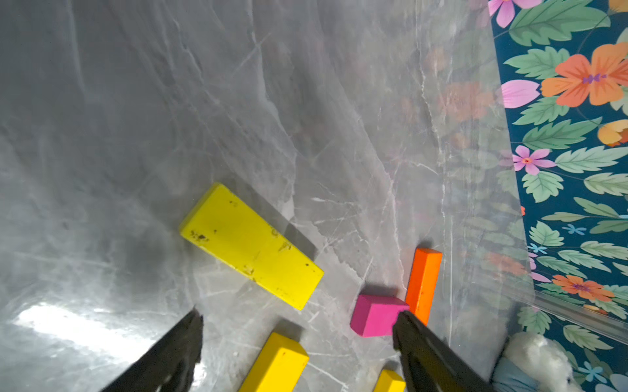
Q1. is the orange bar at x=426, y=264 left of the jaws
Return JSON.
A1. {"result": false}

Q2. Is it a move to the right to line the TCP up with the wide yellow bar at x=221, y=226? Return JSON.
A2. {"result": false}

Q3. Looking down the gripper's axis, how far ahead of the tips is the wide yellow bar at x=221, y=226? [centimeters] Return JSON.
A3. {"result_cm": 3}

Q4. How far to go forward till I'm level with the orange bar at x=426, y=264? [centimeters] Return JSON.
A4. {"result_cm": 11}

